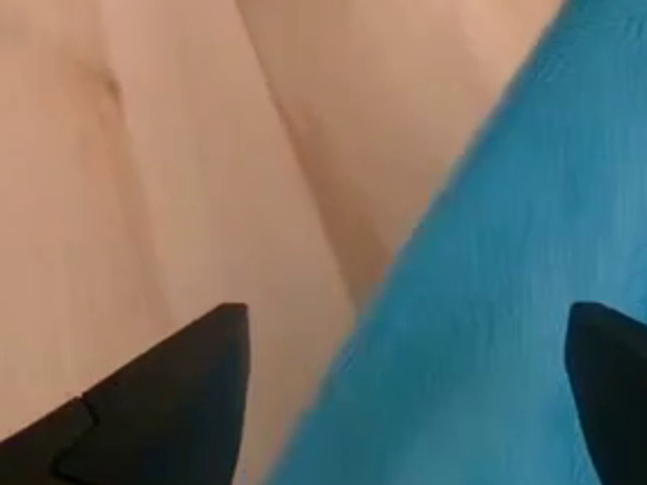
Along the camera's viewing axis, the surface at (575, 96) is 13.7 centimeters out.
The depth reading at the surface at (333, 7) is 26.8 centimeters.
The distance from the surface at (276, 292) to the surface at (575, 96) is 9.5 centimeters.
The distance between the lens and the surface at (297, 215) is 21.3 centimeters.
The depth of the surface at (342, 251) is 20.8 centimeters.
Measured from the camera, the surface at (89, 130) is 22.3 centimeters away.
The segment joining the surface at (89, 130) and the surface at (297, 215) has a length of 6.9 centimeters.
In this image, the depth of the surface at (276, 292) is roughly 19.8 centimeters.
